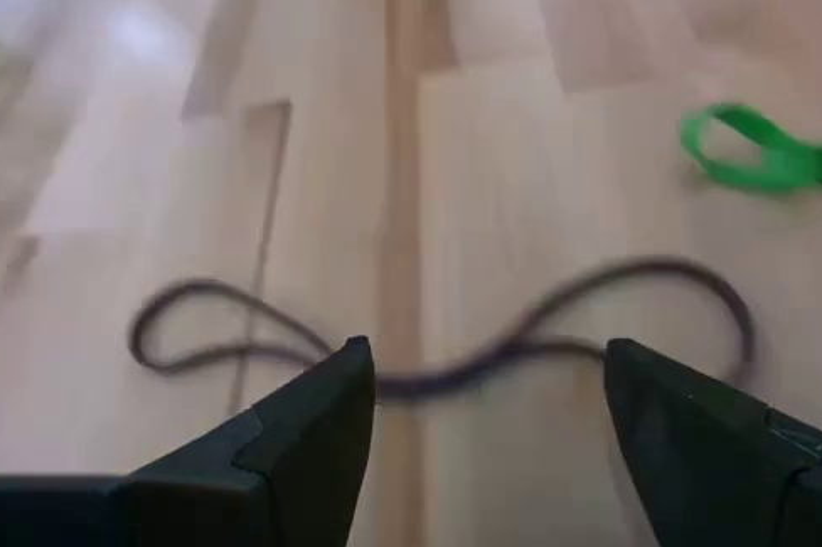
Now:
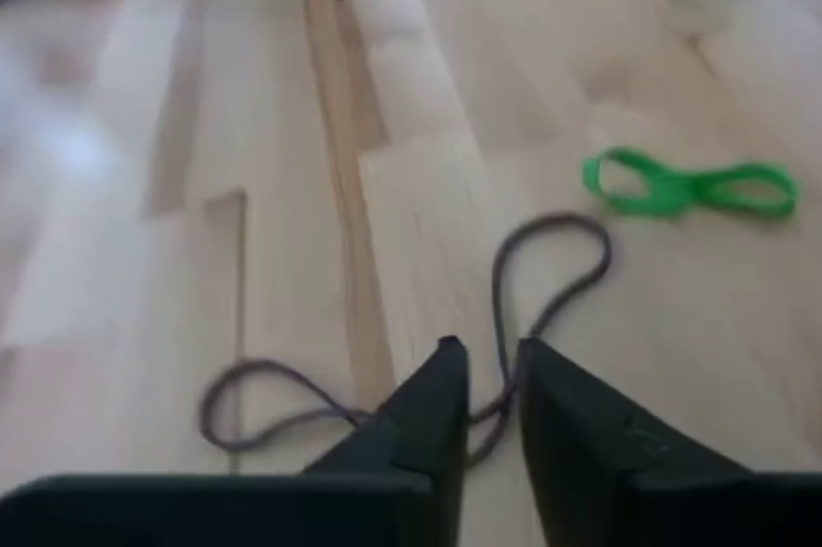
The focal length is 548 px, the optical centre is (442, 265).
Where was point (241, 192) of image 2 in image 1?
[286, 102]
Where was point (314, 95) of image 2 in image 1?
[381, 1]
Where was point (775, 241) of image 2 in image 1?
out of view
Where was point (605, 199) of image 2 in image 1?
[704, 161]
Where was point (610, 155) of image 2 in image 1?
[717, 114]
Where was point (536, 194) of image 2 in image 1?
[618, 145]
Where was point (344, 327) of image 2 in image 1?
[375, 267]
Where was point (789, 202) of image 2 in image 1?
out of view
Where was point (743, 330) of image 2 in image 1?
out of view
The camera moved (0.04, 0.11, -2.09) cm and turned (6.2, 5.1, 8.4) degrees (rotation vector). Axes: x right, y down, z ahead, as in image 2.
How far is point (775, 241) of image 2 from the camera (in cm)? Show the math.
In image 1: out of view, so can't triangulate
Depth by eye: about 14.8 cm
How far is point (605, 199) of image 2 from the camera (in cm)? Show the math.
In image 1: (704, 161)
Lens distortion: small
Corrected for the turn = (704, 161) rotated by (-6.2, -5.1, -8.4) degrees = (630, 192)
Shift in x = 630 - 605 = 25 px
Pixels from centre = 630 - 442 = 188 px
Depth = (focal length * move right - pixels from centre * move ahead) / shift = (548 * 0.04 - 188 * (-2.09)) / 25 = (21.92 - (-392.92)) / 25 = 414.84 / 25 = 16.6 cm
